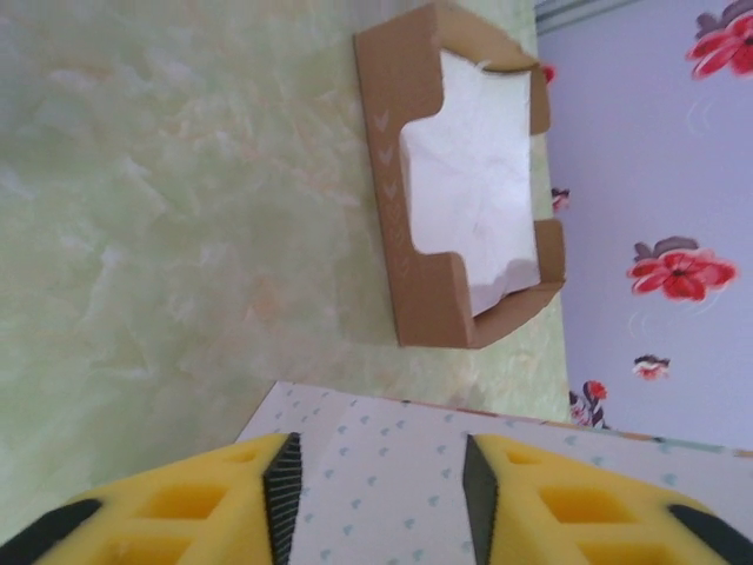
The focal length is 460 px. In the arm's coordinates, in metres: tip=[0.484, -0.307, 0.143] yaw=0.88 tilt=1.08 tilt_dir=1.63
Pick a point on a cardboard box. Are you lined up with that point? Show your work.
Cardboard box: at (395, 52)
Where the gripper would land if lowered vertically: (113, 387)
Offset right in the image ≈ 0.127 m
Offset up in the image ≈ 0.188 m
Image right, in the arm's axes = (cos(yaw), sin(yaw)) = (cos(0.88), sin(0.88)) = (0.637, 0.771)
Image up, in the arm's axes = (-sin(yaw), cos(yaw)) = (-0.771, 0.637)
Move = offset right × image right + offset up × image up = 0.127 × (0.637, 0.771) + 0.188 × (-0.771, 0.637) = (-0.064, 0.218) m
New position = tip + move = (0.484, -0.307) + (-0.064, 0.218) = (0.420, -0.089) m
Length of the move = √((-0.064)² + 0.218²) = 0.227 m
Lined up (within 0.02 m)? 0.227 ≥ 0.02, so no
